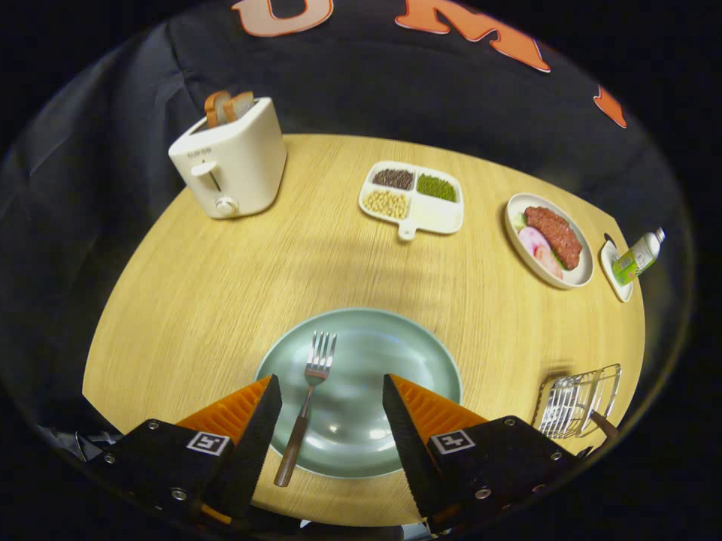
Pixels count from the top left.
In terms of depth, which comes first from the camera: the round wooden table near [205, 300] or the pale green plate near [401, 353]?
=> The pale green plate.
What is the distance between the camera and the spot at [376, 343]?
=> Around 257 mm.
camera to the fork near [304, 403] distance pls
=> Around 204 mm.
